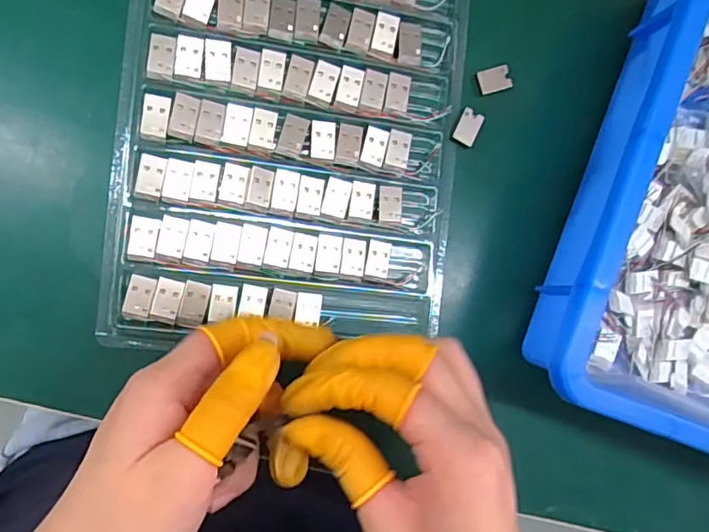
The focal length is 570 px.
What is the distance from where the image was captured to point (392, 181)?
28.6 cm

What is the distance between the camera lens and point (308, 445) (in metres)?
0.220

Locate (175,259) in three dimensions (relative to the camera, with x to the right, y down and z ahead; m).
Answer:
(-0.084, -0.003, 0.261)

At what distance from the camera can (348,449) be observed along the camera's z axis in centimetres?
22.0

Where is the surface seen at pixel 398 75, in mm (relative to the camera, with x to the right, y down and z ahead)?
(22, -95, 289)

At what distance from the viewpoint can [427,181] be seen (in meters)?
0.294

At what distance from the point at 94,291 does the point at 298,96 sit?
5.28 inches

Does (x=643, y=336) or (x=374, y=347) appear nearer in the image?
(x=374, y=347)

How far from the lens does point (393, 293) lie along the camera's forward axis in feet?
0.948

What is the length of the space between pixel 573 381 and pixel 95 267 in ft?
0.724

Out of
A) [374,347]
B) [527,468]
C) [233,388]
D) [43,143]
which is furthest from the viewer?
[527,468]

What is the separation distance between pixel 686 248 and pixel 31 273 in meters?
0.329

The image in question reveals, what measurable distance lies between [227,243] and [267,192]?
0.100 feet

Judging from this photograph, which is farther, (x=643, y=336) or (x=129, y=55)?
(x=643, y=336)

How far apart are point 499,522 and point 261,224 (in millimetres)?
162

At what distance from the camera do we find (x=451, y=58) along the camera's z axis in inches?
11.74

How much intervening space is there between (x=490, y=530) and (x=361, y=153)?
0.176 m

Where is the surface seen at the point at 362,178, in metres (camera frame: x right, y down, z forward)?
(0.004, -0.043, 0.283)

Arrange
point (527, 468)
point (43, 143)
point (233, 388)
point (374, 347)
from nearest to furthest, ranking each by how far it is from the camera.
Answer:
point (233, 388) < point (374, 347) < point (43, 143) < point (527, 468)

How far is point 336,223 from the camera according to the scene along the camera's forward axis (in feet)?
0.919

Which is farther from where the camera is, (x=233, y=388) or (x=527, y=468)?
(x=527, y=468)

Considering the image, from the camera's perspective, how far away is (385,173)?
28.7 centimetres

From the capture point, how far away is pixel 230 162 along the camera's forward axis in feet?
0.876
